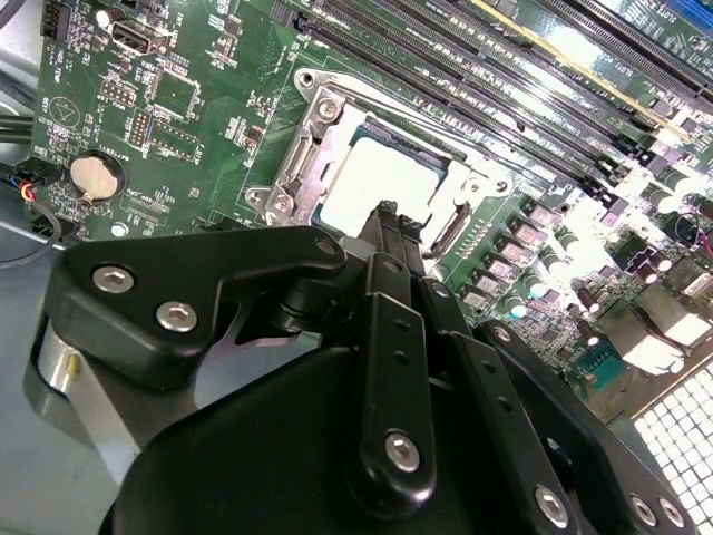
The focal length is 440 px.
Q1. What distance separates the spot at (668, 330) from the camera?
A1. ~19.8 centimetres

Q2. Estimate how far from the lens the spot at (57, 340) is.
A2. ~7.1 centimetres

Q3. Verify: the spot at (711, 123) has smaller depth from the camera than the spot at (27, 154).
A3. yep

